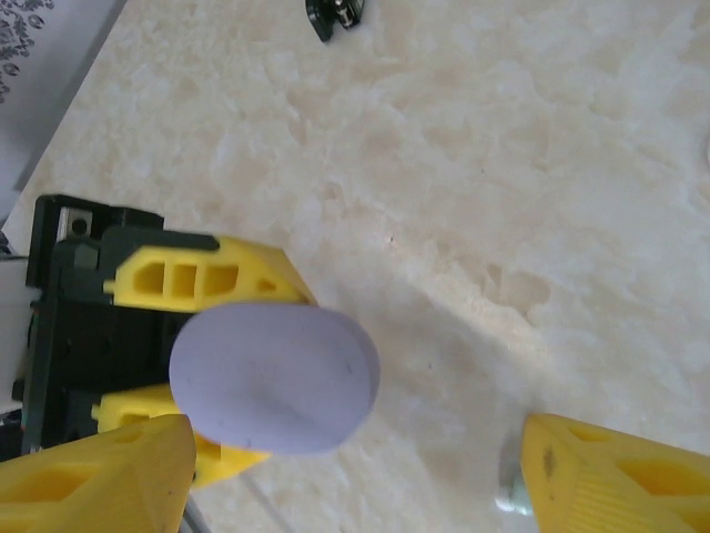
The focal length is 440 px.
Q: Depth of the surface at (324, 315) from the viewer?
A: 11.7 cm
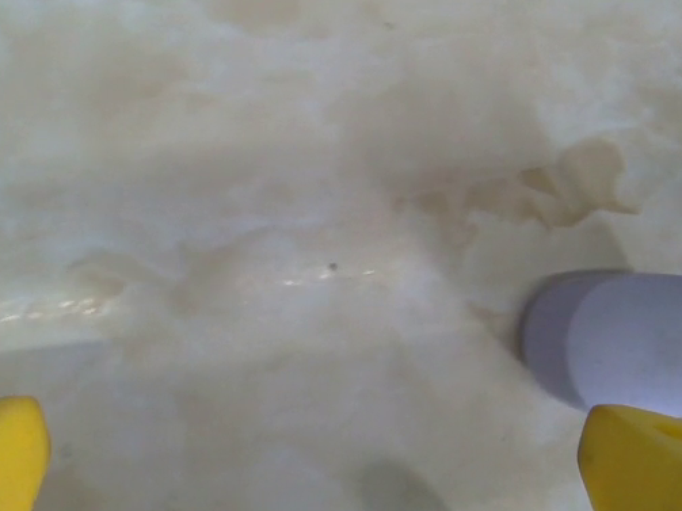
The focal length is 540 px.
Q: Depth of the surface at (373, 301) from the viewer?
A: 15.4 cm
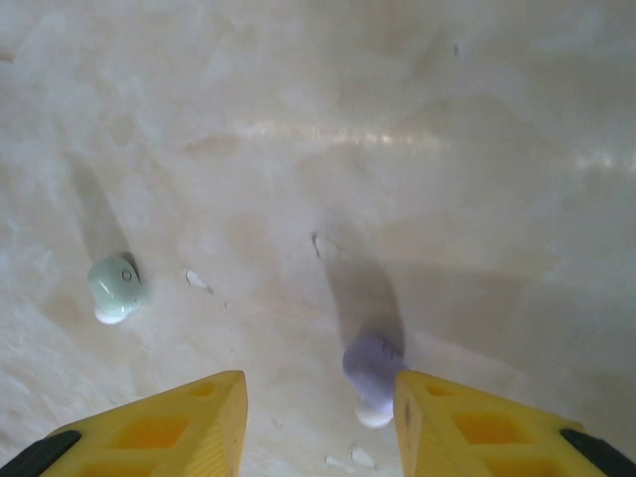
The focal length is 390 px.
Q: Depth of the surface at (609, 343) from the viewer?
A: 9.2 cm
